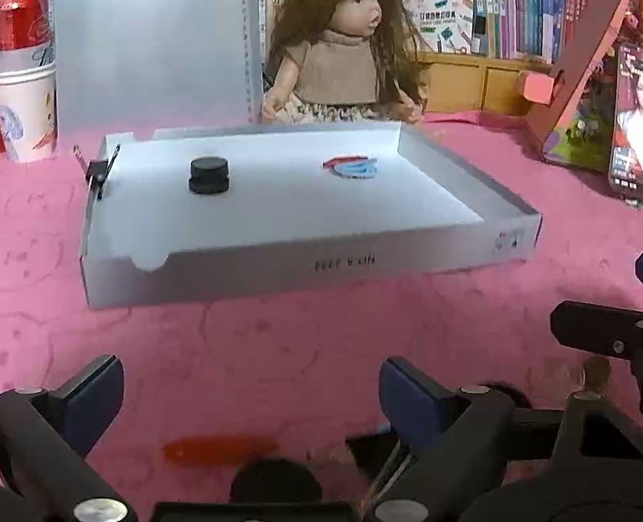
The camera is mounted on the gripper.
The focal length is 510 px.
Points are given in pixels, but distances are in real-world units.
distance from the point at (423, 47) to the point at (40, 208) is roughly 51.2cm
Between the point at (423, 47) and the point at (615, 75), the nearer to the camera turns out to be the point at (615, 75).
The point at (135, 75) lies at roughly 48.1cm from the camera.
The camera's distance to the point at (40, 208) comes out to 36.3cm.
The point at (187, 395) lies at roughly 22.0cm from the camera.
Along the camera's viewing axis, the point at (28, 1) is 37.5cm out.
